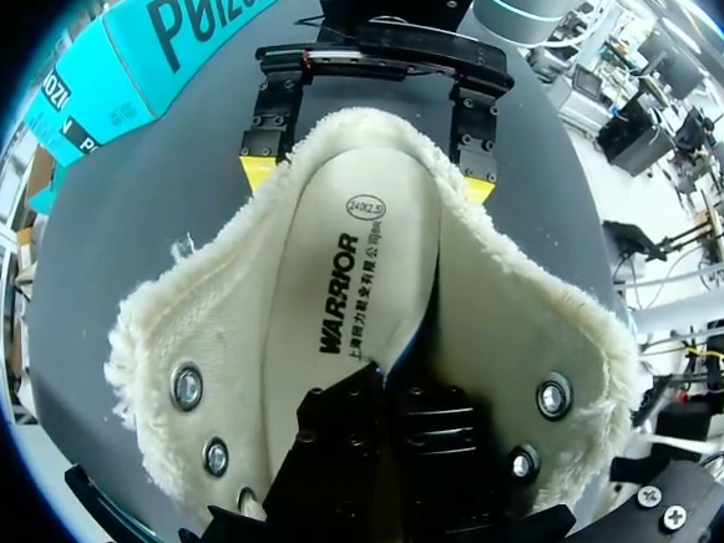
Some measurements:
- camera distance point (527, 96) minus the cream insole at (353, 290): 8.4 cm
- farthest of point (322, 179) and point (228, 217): point (228, 217)
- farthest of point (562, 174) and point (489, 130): point (562, 174)
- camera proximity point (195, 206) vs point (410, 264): point (410, 264)
